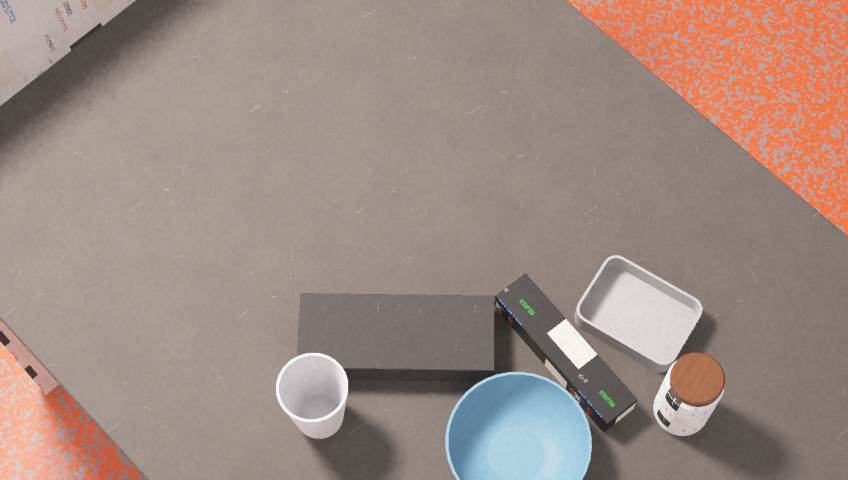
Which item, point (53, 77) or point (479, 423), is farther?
point (53, 77)

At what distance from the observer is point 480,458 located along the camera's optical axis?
1621mm

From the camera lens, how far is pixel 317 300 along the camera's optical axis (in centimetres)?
165.7

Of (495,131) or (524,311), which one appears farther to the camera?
(495,131)

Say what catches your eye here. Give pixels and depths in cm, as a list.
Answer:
- tray (637, 313): 169.0 cm
- bowl (518, 431): 163.4 cm

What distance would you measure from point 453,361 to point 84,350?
0.433m

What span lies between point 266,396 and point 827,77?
1519mm

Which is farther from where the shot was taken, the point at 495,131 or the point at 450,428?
the point at 495,131

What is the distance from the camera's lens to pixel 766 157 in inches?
105.26

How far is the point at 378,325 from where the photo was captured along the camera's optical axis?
1644 mm

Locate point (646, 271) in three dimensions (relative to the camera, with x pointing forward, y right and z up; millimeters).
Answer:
(1682, 259, -37)

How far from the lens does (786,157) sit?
2.673 m

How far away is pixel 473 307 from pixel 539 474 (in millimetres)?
202

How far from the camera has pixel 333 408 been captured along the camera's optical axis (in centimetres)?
164.7

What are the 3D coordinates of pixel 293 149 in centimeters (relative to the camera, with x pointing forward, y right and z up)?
(178.2, -16.1, 11.2)

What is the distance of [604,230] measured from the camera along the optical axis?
1.735 metres

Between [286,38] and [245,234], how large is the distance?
0.904ft

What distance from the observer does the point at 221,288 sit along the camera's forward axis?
171.0 centimetres
